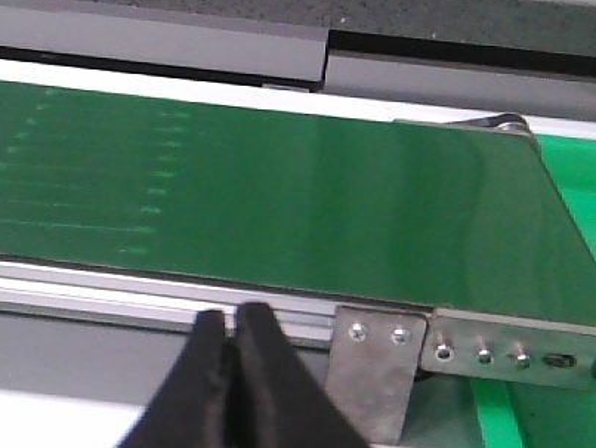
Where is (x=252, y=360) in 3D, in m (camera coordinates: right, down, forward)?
(-0.006, 0.017, 0.095)

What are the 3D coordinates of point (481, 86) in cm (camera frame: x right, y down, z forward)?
(14.5, -10.9, 58.8)

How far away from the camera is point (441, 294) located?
11.30 inches

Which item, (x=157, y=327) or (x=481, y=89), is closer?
(x=157, y=327)

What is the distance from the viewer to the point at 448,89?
59.1 centimetres

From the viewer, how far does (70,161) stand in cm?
33.0

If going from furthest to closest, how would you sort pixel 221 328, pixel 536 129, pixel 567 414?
1. pixel 536 129
2. pixel 567 414
3. pixel 221 328

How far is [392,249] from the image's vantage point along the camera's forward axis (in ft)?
1.01

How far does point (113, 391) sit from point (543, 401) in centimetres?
18.9

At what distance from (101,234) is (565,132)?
409 millimetres

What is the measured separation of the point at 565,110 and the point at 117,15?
362 millimetres

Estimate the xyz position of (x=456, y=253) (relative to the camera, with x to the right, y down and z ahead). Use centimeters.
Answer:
(6.5, 1.2, 31.0)

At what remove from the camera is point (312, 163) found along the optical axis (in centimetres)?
35.5

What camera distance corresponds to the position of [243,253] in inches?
11.50

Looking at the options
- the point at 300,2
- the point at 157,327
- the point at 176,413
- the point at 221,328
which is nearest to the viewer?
the point at 176,413

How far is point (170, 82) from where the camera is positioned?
1.878 feet

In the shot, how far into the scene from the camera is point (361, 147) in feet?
1.23

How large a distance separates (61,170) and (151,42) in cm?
27.1

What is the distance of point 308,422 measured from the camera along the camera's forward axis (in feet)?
0.27

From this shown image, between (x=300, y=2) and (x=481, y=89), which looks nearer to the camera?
(x=300, y=2)

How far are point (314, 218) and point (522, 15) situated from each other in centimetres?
30.6

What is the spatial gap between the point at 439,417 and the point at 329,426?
26.4 centimetres
